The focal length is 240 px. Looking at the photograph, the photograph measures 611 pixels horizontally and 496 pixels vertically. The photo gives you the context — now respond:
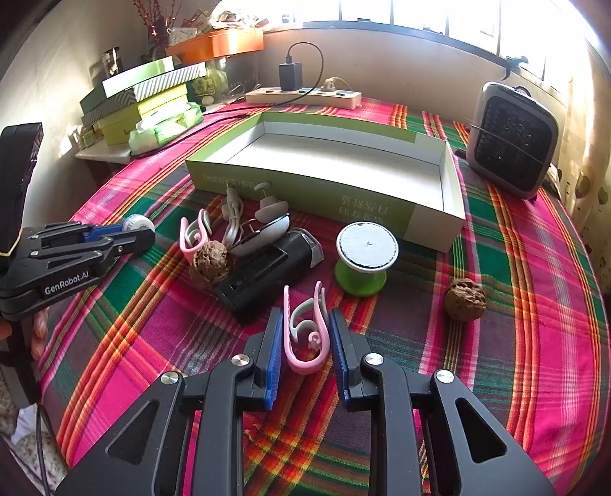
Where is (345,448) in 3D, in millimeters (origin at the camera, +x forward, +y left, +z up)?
(83, -20, -92)

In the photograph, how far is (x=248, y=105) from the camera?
448 mm

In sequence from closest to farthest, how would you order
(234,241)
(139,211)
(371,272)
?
(371,272) → (234,241) → (139,211)

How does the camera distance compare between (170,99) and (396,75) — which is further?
(396,75)

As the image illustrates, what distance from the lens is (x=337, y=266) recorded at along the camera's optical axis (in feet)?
0.481

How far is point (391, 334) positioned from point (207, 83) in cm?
69.9

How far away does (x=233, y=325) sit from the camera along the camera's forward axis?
0.421 feet

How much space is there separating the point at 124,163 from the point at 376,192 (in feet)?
1.639

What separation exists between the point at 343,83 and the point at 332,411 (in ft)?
2.202

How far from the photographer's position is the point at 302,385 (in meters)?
0.106

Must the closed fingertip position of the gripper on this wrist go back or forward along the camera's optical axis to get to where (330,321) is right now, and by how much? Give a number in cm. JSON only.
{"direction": "back", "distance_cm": 2.4}

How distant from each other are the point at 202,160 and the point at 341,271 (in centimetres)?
17.9

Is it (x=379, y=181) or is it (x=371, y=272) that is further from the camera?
(x=379, y=181)

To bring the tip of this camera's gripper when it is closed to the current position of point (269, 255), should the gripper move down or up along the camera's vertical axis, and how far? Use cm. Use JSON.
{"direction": "up", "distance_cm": 3.7}

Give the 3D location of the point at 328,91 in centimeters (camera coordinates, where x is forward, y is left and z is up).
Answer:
(40.1, -5.1, 34.2)

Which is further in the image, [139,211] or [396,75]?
[396,75]

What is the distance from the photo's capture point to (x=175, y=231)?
183 mm

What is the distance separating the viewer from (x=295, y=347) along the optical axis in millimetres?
116

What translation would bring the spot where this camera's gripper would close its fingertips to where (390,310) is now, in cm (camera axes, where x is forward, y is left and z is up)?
(0.1, -5.0, 0.4)

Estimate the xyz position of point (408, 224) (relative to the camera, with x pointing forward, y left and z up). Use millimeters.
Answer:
(152, -73, 22)

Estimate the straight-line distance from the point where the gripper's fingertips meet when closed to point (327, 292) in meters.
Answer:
0.023

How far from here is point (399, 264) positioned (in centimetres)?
15.1

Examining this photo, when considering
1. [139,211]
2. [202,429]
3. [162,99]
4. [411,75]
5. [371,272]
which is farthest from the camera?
[411,75]

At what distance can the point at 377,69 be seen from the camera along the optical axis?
43.7 cm

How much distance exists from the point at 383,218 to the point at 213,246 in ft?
0.376

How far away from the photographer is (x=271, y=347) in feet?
0.280

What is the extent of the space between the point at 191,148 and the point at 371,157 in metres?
0.256
